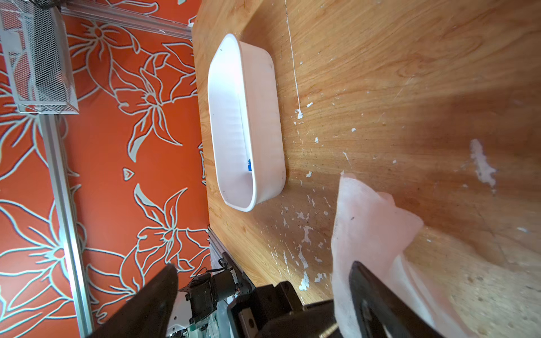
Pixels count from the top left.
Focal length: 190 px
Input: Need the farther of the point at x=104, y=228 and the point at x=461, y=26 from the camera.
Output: The point at x=104, y=228.
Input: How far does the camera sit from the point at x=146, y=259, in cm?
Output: 71.5 cm.
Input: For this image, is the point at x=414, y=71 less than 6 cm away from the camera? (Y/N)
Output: N.
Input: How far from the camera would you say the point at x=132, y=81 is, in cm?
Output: 66.9 cm.
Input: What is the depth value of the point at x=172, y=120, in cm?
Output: 73.6 cm.
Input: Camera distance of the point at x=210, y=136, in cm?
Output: 64.1 cm.
